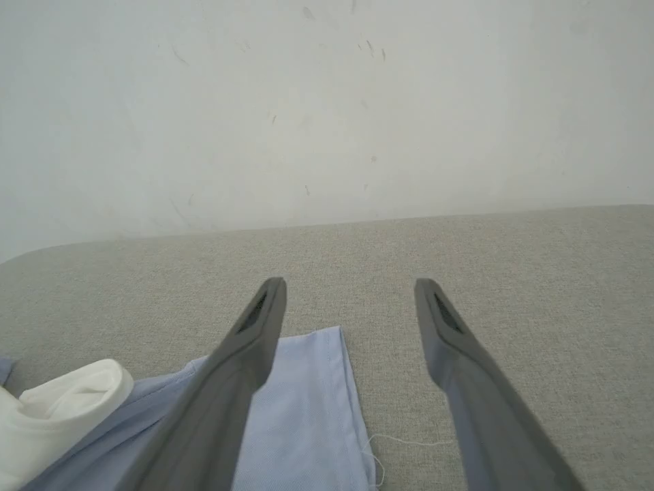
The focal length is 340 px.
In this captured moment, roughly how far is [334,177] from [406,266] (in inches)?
10.87

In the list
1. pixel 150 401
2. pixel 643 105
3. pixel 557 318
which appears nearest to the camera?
pixel 150 401

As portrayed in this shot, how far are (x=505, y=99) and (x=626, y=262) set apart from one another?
0.281 metres

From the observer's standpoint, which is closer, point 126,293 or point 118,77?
point 126,293

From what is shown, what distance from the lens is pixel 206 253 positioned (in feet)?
1.506

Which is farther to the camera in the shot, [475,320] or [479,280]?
[479,280]

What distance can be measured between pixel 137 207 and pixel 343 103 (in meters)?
0.455

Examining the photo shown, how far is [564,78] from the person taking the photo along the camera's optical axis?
1.451ft

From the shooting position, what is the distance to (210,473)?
61 mm

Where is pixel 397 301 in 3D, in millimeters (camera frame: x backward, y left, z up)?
(-318, -67, -53)

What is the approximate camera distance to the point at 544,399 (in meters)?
0.221

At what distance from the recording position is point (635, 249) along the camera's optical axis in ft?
1.103

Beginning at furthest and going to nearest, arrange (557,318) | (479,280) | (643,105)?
(643,105) > (479,280) > (557,318)

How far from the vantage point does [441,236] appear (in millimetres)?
407

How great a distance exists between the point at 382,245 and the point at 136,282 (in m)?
0.299

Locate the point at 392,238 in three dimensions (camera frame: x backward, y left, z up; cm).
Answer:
(-42.0, -8.1, 0.9)

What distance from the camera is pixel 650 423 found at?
0.643 ft

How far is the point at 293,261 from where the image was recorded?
0.405 m

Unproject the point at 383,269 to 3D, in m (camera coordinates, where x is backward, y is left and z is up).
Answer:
(-0.364, -0.061, -0.027)

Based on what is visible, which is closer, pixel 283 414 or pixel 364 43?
pixel 283 414

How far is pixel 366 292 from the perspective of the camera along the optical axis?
33.7 centimetres

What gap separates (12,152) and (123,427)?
2.200ft

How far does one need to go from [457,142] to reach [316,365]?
41.9cm
